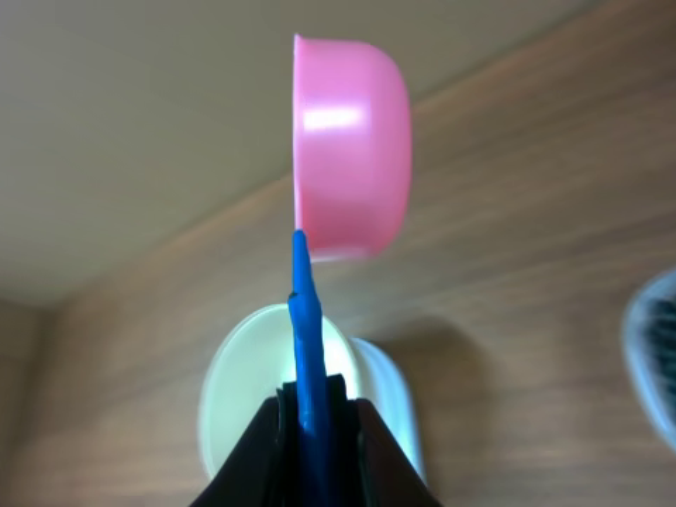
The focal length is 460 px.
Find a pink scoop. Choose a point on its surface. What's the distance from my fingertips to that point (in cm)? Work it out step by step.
Where the fingertips would meet: pixel (319, 420), depth ≈ 9.5 cm
Pink scoop: pixel (351, 100), depth ≈ 13.2 cm
Ahead = object depth − fingertip depth = 13.2 − 9.5 = 3.7 cm
Right of the fingertips ≈ 0.9 cm
Down from the fingertips ≈ -7.9 cm
Straight-line distance = √(ahead² + right² + down²) = √(3.7² + 0.9² + (-7.9)²) = 8.8 cm
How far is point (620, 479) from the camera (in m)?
0.297
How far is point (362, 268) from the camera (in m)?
0.488
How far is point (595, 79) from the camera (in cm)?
40.1
